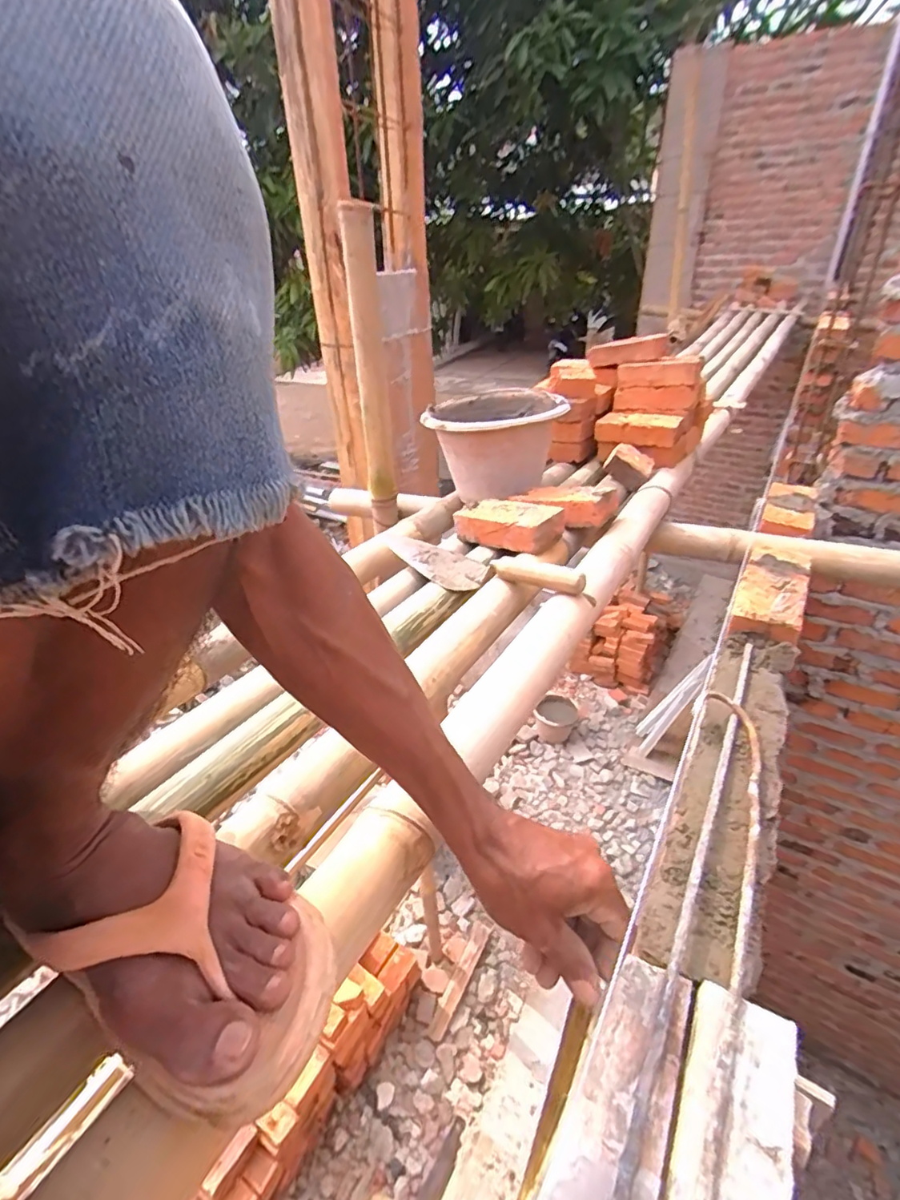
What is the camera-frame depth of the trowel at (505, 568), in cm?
75.8
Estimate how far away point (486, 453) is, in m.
0.933
